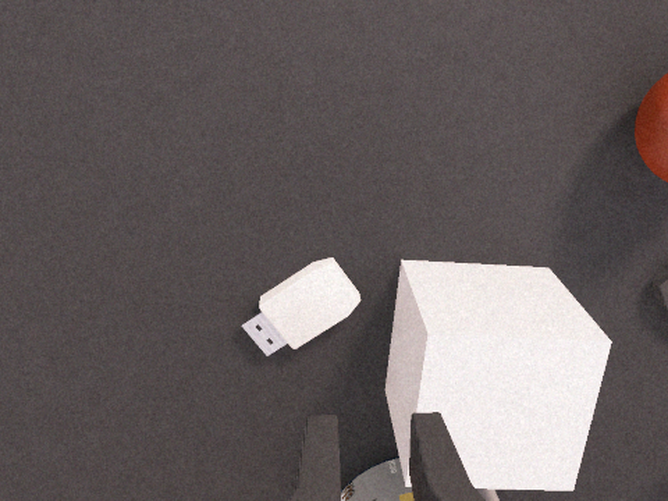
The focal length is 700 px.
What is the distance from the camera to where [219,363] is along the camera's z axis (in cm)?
23.6

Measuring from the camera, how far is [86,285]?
0.730ft

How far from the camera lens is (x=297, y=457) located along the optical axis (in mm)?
252

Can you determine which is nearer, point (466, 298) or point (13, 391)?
point (466, 298)

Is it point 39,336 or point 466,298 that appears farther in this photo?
point 39,336

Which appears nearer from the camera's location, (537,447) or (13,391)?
(537,447)

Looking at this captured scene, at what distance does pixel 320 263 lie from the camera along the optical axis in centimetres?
22.0

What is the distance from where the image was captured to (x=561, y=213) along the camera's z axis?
222mm

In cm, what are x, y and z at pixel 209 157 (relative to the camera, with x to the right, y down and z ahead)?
(-3.7, -2.8, 20.9)

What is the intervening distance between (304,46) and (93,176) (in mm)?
74

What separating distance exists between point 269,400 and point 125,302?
0.059 metres

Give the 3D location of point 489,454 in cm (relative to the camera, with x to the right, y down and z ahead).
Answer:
(4.3, 5.7, 19.5)

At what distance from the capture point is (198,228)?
217 millimetres

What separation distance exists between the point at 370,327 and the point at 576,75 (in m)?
0.102

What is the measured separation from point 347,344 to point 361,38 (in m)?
0.100

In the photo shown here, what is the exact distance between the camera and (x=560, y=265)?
0.228 metres

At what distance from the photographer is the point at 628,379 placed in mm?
247
